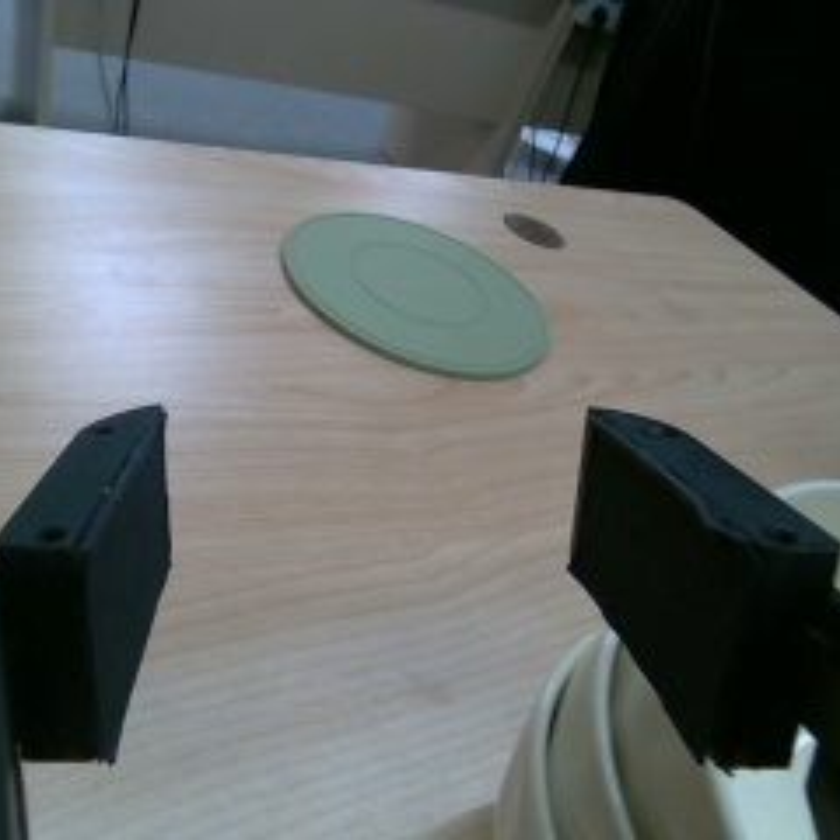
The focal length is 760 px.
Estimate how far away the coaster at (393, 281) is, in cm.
42.4
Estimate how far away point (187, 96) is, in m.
2.080
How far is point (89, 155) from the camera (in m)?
0.446
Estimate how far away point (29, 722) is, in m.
0.073
